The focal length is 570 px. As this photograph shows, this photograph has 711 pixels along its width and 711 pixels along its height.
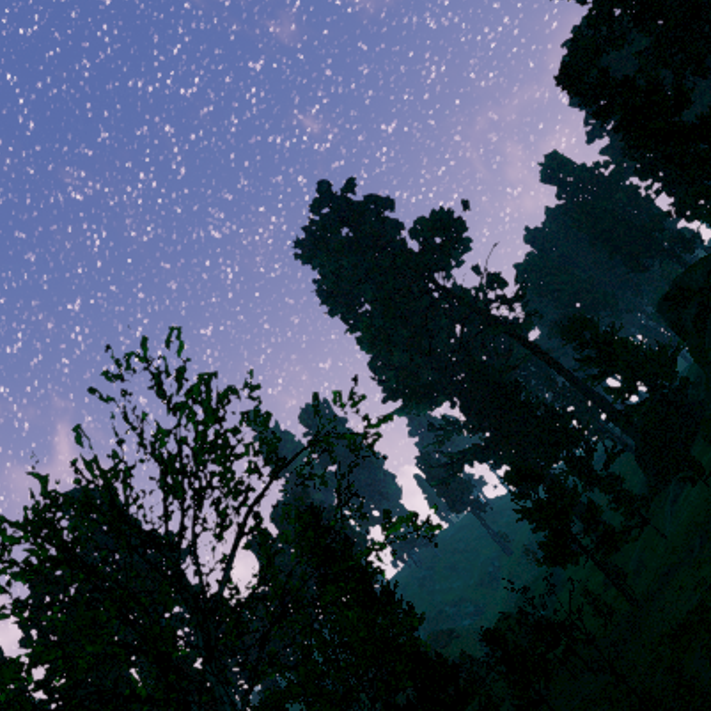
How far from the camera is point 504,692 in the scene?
62.8 metres

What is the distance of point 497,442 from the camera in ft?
242

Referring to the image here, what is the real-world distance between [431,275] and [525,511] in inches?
1564

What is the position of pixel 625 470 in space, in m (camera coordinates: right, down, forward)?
(37.51, 16.27, 81.87)

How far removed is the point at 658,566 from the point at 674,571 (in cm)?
443

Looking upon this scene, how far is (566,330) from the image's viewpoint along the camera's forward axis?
197 feet

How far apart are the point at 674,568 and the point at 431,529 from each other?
26.3 m

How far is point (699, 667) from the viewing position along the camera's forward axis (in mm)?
21125

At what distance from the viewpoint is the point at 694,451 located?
55.4m

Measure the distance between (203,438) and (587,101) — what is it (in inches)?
1569

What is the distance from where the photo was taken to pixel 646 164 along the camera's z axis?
6824 cm

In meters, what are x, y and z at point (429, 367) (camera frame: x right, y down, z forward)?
(10.06, 1.80, 79.37)

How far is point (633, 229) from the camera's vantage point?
77.8 m

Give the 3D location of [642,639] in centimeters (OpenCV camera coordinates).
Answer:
(1642, 1638, 3356)

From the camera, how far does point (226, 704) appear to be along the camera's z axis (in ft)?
43.7

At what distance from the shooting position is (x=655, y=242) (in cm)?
7629

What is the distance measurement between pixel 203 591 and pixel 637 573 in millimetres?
51996

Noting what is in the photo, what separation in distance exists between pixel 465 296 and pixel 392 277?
9.27 meters
